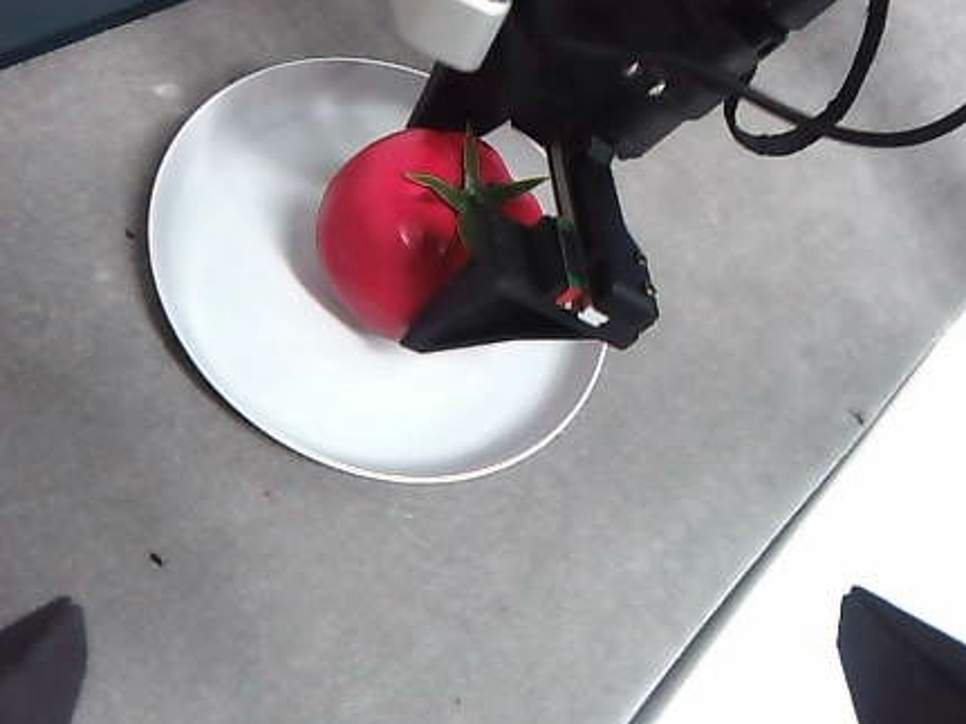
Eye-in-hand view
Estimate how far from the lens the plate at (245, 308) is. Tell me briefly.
0.381m from the camera.
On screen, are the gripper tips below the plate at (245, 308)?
Yes.
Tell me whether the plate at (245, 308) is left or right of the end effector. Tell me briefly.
I'd say left.
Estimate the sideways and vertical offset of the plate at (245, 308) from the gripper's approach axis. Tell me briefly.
The gripper should go 0.084m left and 0.039m down.
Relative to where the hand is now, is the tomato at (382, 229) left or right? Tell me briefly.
Hmm, left.
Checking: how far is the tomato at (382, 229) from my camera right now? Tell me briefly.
About 0.355m.
